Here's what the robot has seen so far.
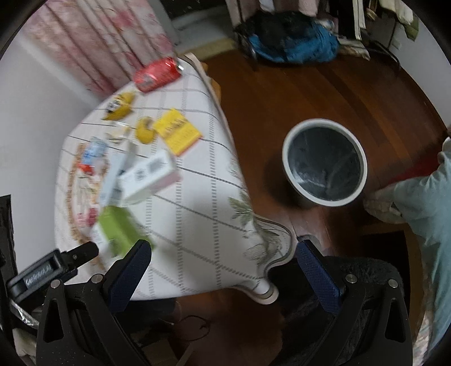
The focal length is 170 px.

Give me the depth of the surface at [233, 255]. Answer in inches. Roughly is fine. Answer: 9
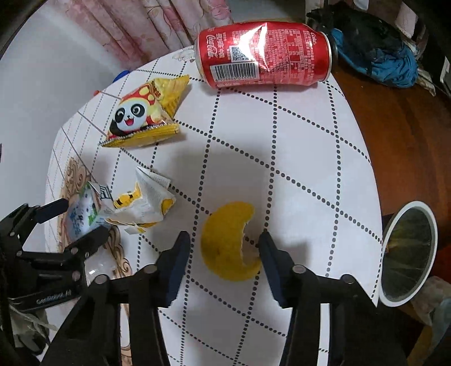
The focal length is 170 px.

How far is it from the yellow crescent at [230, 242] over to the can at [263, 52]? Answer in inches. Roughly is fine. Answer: 6
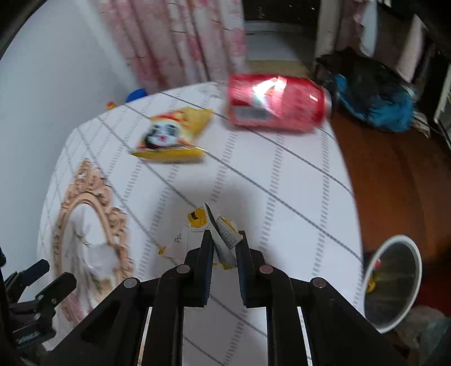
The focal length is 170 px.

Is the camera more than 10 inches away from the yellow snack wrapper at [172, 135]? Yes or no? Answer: No.
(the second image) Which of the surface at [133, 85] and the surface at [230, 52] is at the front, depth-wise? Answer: surface at [230, 52]
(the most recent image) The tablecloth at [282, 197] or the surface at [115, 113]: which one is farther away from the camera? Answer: surface at [115, 113]
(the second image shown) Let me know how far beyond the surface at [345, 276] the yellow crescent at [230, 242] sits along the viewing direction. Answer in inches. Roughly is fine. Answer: 2
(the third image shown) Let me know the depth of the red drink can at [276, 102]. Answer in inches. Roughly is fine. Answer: 6
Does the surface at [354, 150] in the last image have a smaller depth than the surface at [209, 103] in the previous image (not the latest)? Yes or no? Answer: No.
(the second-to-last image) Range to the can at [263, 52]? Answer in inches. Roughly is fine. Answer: 4
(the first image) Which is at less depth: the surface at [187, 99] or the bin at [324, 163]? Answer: surface at [187, 99]
